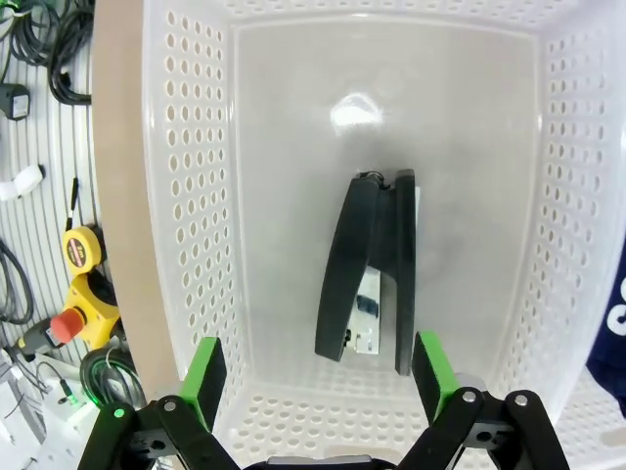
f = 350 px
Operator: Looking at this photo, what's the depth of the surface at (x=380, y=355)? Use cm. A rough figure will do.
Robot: 24
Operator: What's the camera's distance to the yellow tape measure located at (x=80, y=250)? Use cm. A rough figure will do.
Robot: 38
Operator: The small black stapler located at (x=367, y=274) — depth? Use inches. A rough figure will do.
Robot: 8
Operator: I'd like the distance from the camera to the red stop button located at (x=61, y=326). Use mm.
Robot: 353
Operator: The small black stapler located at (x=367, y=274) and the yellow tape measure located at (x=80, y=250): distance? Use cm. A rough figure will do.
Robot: 37
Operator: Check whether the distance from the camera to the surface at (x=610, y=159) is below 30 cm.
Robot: yes
